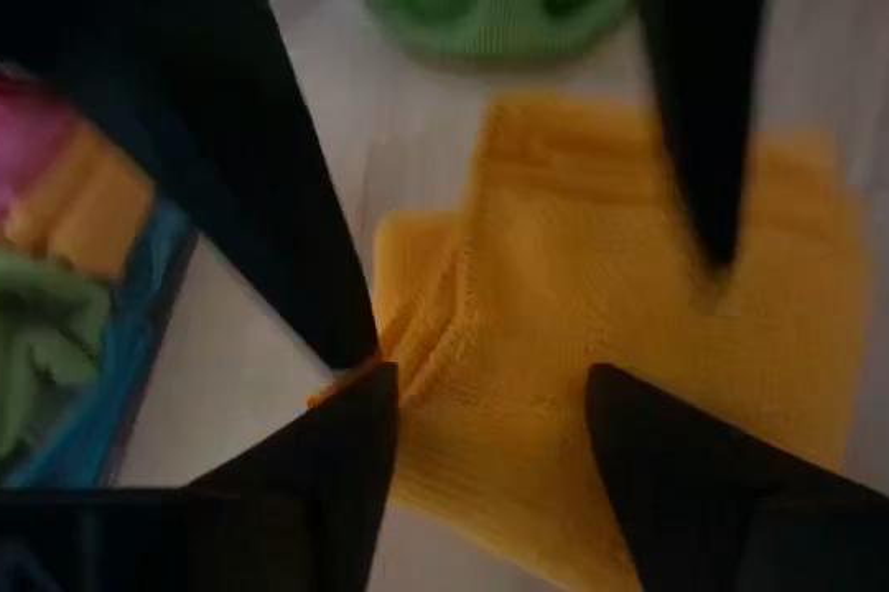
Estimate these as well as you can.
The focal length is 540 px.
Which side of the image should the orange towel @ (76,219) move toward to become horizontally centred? Right
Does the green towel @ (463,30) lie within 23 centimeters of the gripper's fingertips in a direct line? Yes
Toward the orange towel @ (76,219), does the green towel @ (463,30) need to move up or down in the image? Down
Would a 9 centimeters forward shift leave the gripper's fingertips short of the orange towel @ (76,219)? Yes
